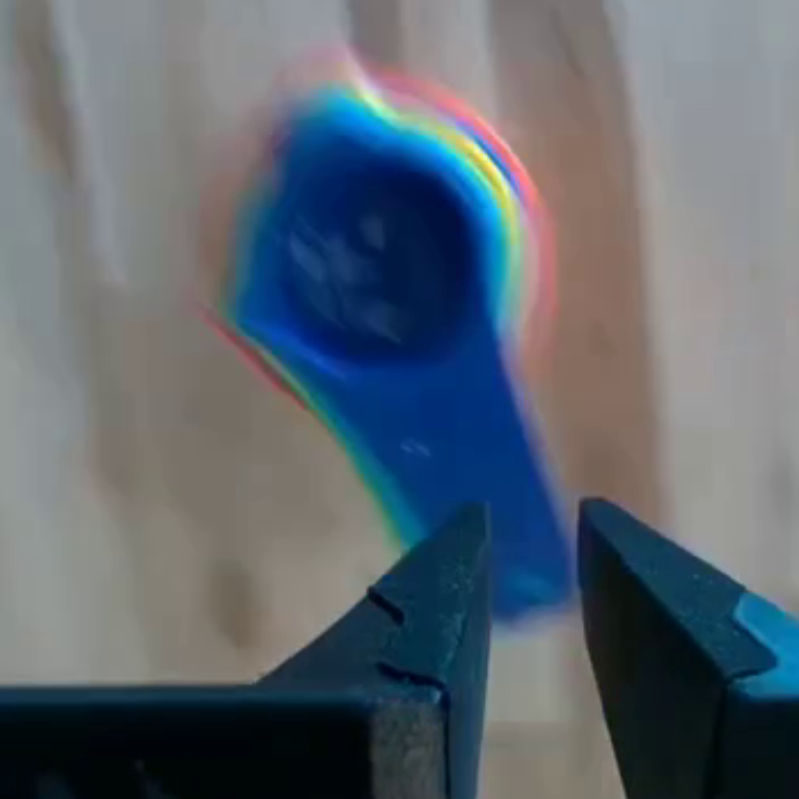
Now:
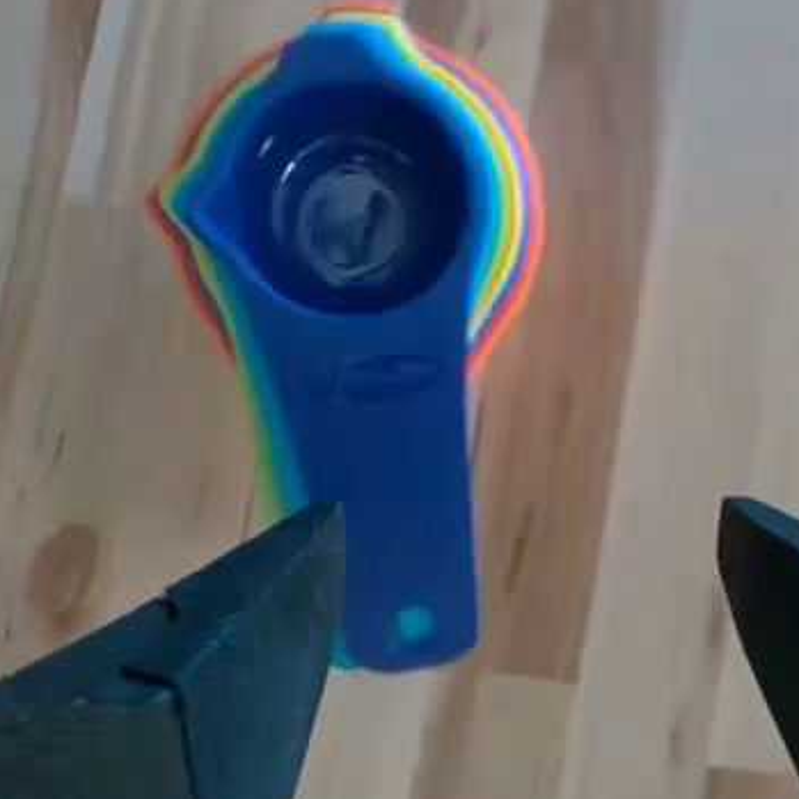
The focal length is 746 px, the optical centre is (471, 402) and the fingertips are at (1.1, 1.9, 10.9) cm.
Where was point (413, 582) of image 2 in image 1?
[516, 552]
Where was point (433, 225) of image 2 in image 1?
[449, 259]
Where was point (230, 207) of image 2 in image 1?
[279, 307]
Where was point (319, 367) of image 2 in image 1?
[398, 419]
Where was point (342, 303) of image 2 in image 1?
[397, 357]
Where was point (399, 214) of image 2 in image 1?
[418, 256]
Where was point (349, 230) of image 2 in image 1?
[380, 283]
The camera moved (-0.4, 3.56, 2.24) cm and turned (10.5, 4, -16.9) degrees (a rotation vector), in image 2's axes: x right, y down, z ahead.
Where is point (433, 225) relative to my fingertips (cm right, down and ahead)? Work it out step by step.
Same point in image 1: (449, 259)
Lens distortion: small
Corrected for the turn = (449, 259) rotated by (-10.5, -4, 16.9) degrees = (420, 388)
Parallax in y = 388 - 225 = 163 px
Pixels from centre = 388 - 402 = -14 px
Depth = (focal length * move down - pixels from centre * move ahead) / parallax = (746 * 3.56 - (-14) * 2.24) / 163 = (2655.76 - (-31.36)) / 163 = 2687.12 / 163 = 16.5 cm
Right of the camera = (x - centre x) * depth / focal length = (433 - 471) * 16.5 / 746 = -0.8 cm
Down from the camera = (y - centre y) * depth / focal length = (225 - 402) * 16.5 / 746 = -3.9 cm
Offset = (right, down, depth) - fingertips = (-0.8, -3.9, 16.5) - (1.1, 1.9, 10.9) = (-1.9, -5.8, 5.6) cm
If I closed now, would that point be between the fingertips? no
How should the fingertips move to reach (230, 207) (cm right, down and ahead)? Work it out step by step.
Same point in image 1: (279, 307)
Lens distortion: small
Corrected for the turn = (279, 307) rotated by (-10.5, -4, 16.9) degrees = (242, 382)
Parallax in y = 382 - 207 = 175 px
Pixels from centre = 382 - 402 = -20 px
Depth = (focal length * move down - pixels from centre * move ahead) / parallax = (746 * 3.56 - (-20) * 2.24) / 175 = (2655.76 - (-44.8)) / 175 = 2700.56 / 175 = 15.4 cm
Right of the camera = (x - centre x) * depth / focal length = (230 - 471) * 15.4 / 746 = -5.0 cm
Down from the camera = (y - centre y) * depth / focal length = (207 - 402) * 15.4 / 746 = -4.0 cm
Offset = (right, down, depth) - fingertips = (-5.0, -4.0, 15.4) - (1.1, 1.9, 10.9) = (-6.1, -5.9, 4.5) cm
If I closed now, would that point be between the fingertips? no
